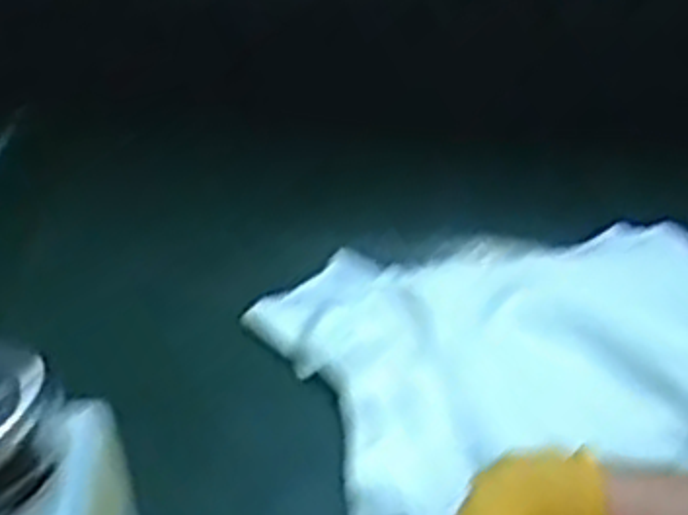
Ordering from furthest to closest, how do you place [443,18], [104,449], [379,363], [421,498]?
[443,18] → [379,363] → [421,498] → [104,449]

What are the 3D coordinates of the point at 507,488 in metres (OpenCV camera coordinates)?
(0.026, 0.037, 0.217)

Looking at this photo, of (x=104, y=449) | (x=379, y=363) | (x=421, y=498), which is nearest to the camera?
(x=104, y=449)

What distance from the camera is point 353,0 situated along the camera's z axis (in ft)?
1.80

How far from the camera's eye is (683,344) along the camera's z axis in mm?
391

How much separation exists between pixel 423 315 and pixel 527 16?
15.2 cm

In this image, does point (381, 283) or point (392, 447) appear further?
point (381, 283)

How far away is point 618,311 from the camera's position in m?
0.41

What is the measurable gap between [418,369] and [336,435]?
0.03 m

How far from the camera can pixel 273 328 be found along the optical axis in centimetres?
44.4

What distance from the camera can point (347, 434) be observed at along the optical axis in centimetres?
40.2

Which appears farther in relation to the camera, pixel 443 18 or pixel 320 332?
pixel 443 18

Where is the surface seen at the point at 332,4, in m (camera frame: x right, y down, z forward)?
(-0.005, -0.106, 0.557)

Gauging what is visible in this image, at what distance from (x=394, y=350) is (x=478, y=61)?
16.5cm

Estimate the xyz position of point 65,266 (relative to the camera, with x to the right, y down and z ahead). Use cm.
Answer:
(-10.5, 0.3, 51.7)

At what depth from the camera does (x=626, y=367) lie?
389mm

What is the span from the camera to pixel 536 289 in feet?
1.40

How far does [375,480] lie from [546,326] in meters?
0.07

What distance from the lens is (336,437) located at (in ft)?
1.32

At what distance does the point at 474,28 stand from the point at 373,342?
16.3 cm

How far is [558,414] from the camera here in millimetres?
387

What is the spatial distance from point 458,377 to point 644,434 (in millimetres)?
59

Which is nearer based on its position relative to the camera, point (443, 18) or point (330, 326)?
point (330, 326)
